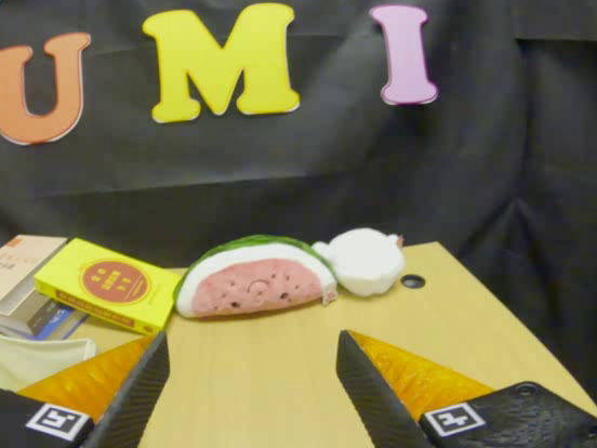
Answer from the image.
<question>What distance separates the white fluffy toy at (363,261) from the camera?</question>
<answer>The white fluffy toy at (363,261) is at a depth of 64.2 cm.</answer>
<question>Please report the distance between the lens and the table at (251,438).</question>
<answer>The table at (251,438) is at a depth of 36.8 cm.</answer>
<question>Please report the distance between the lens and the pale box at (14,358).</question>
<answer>The pale box at (14,358) lies at roughly 30.5 cm from the camera.</answer>
